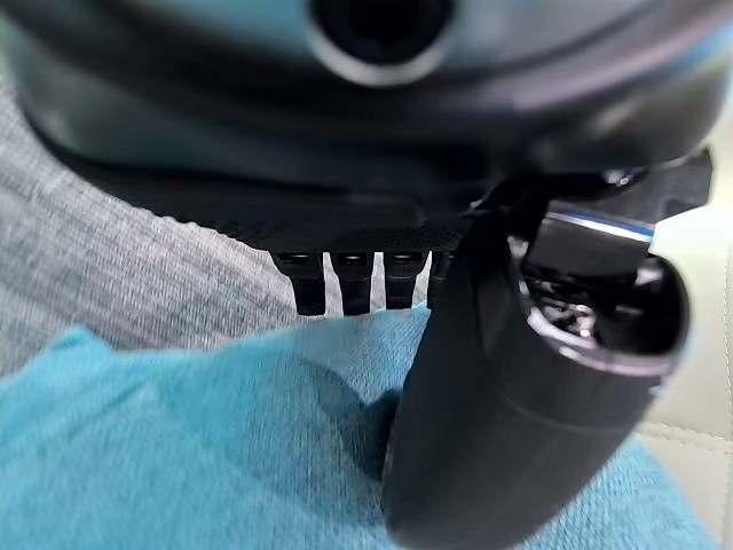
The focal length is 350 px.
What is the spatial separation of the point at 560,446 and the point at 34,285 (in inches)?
10.20

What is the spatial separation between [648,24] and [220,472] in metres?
0.116

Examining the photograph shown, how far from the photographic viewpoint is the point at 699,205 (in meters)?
0.063

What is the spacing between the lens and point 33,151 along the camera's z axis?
0.635 ft

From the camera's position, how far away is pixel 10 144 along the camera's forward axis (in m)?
0.188

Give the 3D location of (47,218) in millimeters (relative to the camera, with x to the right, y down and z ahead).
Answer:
(-189, -39, 195)

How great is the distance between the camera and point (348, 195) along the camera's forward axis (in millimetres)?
62

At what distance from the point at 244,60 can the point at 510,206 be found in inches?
1.88

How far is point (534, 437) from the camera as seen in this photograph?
6.1 centimetres

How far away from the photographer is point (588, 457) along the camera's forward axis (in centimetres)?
6.2

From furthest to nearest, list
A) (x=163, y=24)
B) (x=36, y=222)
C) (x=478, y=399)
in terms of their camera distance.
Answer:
(x=36, y=222) > (x=478, y=399) > (x=163, y=24)

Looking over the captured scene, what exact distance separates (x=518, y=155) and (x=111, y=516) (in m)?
0.125

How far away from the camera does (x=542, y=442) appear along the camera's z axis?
61mm

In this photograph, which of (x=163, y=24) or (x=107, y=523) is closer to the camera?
(x=163, y=24)

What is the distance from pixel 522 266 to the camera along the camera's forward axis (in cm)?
6.0

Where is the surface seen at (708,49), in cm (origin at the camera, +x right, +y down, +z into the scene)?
(4.0, -2.9, 4.1)

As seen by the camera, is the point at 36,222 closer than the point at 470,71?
No
